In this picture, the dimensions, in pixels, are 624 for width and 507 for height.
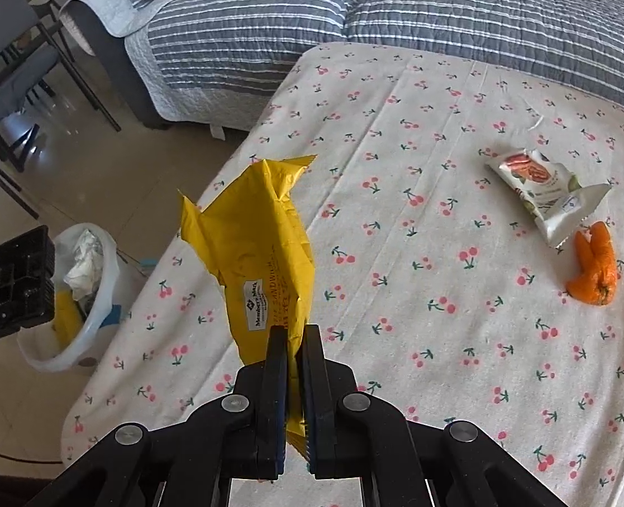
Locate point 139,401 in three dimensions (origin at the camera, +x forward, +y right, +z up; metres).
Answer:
(0.221, -0.129, -0.113)

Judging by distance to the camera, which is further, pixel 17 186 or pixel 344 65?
pixel 17 186

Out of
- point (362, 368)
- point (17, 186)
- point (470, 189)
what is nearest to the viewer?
point (362, 368)

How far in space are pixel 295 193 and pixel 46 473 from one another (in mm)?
827

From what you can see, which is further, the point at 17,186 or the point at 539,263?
the point at 17,186

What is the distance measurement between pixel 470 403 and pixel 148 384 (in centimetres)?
22.6

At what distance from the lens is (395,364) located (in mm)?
206

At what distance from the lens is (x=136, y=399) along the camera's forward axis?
0.223 metres

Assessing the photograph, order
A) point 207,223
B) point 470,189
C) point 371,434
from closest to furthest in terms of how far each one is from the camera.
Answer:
point 371,434
point 207,223
point 470,189

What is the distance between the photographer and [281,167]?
141 millimetres

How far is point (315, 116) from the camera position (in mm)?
342

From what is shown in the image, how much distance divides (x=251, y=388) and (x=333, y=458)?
31mm

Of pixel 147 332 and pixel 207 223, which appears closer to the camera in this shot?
pixel 207 223

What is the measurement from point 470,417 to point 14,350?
3.468 ft

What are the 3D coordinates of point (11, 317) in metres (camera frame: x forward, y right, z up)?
(0.250, -0.308, -0.069)

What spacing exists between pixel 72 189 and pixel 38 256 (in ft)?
2.795

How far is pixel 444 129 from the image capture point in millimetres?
291

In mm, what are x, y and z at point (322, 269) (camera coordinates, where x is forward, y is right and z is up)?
(248, 8, -12)

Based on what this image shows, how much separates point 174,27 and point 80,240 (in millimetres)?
471

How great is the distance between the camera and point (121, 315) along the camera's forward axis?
1.058 feet

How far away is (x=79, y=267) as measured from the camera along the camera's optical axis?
34.0cm

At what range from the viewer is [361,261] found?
0.245m

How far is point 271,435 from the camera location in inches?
2.65
